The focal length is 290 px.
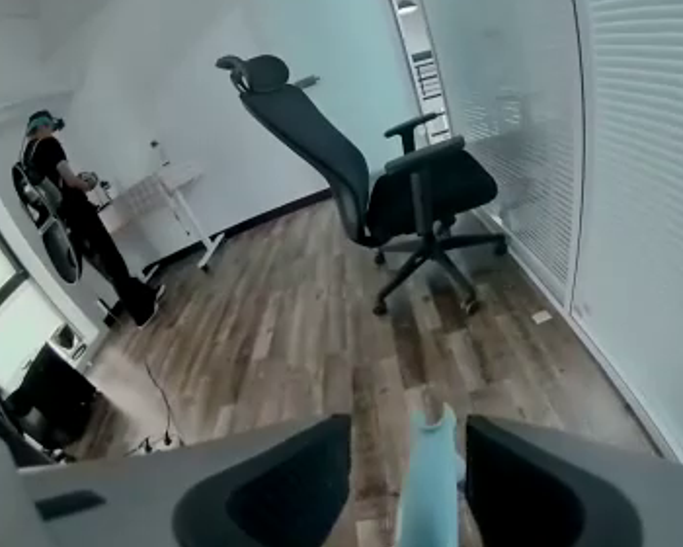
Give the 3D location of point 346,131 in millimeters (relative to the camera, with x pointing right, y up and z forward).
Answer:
(8, 1193, 2366)

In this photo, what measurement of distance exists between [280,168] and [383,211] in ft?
6.085

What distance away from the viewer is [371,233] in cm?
106.9

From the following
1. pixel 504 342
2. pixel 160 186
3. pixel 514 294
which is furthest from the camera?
pixel 160 186

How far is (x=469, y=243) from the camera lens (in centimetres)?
122.0

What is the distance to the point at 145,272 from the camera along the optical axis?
10.118 feet

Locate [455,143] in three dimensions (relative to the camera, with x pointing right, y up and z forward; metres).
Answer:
(0.309, 0.372, 0.742)

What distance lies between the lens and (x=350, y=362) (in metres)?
1.138

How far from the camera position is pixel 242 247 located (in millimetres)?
2608

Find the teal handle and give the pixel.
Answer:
[424, 540]

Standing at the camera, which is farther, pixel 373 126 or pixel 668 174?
pixel 373 126

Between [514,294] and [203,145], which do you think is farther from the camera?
[203,145]

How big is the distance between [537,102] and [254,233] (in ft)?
8.272

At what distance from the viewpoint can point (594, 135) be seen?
0.468 meters

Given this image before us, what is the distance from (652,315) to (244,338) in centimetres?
165.2

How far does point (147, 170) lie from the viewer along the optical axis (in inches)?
102.26

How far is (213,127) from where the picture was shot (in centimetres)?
239.6

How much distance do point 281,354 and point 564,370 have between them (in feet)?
3.735
